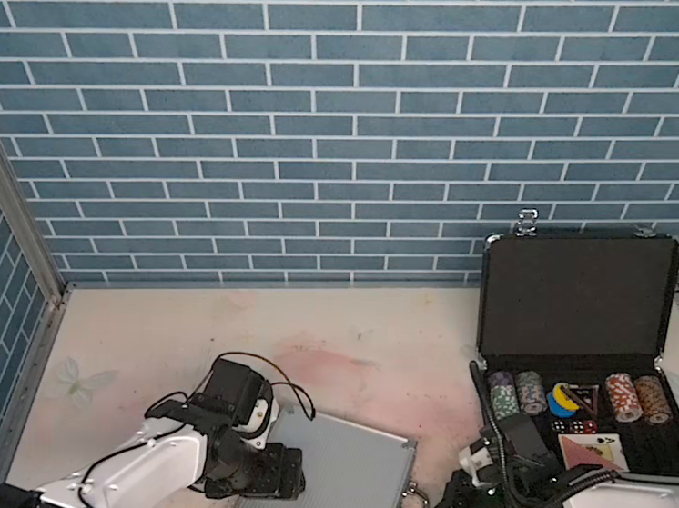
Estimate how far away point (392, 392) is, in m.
1.086
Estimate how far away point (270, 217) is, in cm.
115.4
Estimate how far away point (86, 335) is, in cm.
116.7
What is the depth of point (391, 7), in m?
0.884
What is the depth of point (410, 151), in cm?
105.2
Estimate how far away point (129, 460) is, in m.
0.570
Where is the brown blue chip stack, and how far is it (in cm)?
(655, 406), 102.2 cm
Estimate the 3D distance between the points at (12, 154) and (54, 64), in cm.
18.9
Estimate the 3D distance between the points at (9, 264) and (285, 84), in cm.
56.8
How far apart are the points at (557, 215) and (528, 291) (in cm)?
19.9
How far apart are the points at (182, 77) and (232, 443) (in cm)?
55.9
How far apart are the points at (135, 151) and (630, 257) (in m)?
0.784
